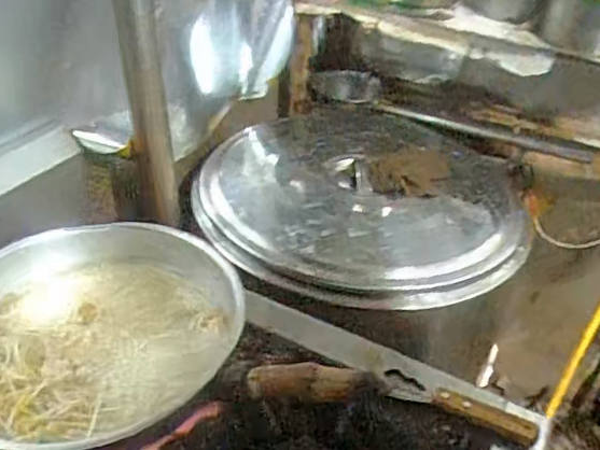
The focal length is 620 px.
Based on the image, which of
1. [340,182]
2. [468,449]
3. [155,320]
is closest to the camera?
[468,449]

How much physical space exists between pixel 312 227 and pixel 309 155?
0.652ft

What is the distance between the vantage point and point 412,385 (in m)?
0.684

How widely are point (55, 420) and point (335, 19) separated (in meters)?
0.900

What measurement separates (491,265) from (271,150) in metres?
0.426

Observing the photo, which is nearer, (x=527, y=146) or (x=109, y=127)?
(x=109, y=127)

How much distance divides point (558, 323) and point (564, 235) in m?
0.317

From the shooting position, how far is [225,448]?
23.82 inches

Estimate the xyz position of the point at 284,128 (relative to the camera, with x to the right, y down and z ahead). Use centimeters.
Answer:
(-2.8, -17.7, 113.6)

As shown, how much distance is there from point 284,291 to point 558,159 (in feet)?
2.259

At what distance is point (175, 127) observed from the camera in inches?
40.06

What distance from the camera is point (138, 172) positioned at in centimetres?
91.4

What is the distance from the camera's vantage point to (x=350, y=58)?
1344mm

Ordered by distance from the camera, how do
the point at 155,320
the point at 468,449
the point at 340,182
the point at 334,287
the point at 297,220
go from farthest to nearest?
the point at 340,182 > the point at 297,220 > the point at 334,287 > the point at 155,320 > the point at 468,449

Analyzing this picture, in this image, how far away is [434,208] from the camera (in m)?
0.951

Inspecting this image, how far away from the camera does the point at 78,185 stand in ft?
2.930

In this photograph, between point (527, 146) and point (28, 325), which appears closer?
point (28, 325)

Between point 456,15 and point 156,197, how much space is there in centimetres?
63.0

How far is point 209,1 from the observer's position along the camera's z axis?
1.077m

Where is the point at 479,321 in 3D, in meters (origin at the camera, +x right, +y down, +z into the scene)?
(0.427, 0.229, 1.472)

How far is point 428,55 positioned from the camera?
1282 mm

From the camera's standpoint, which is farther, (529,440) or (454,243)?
(454,243)

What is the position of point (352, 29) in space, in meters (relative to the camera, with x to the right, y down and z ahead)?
(0.106, -0.394, 1.248)
